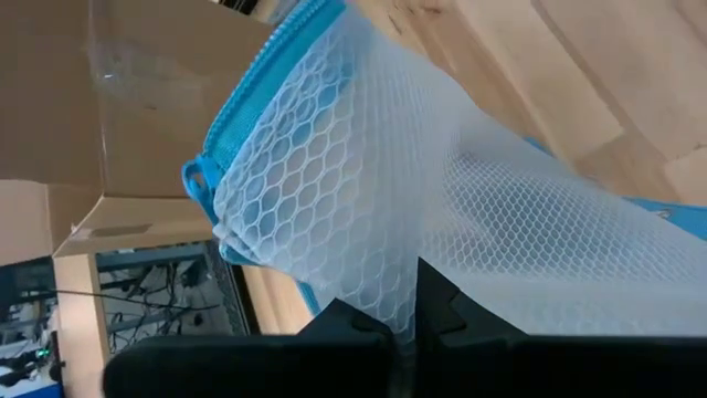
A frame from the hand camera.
<question>Please tell me the depth of the surface at [578, 137] as seen from the camera.</question>
<answer>About 30.0 centimetres.</answer>
<question>Please tell me the depth of the surface at [82, 159] as seen from the camera.</question>
<answer>About 29.7 centimetres.</answer>
<question>Please tell me the depth of the surface at [196, 322] as seen from the camera.</question>
<answer>About 230.0 centimetres.</answer>
<question>Please tell me the depth of the surface at [602, 81] as seen from the camera.</question>
<answer>About 28.8 centimetres.</answer>
<question>Please tell me the depth of the surface at [609, 63] as seen from the camera.</question>
<answer>About 28.5 centimetres.</answer>
<question>Please tell me the depth of the surface at [141, 23] as seen from the camera.</question>
<answer>About 37.4 centimetres.</answer>
<question>I want to know how far the surface at [144, 335] is from the camera.</question>
<answer>About 231.1 centimetres.</answer>
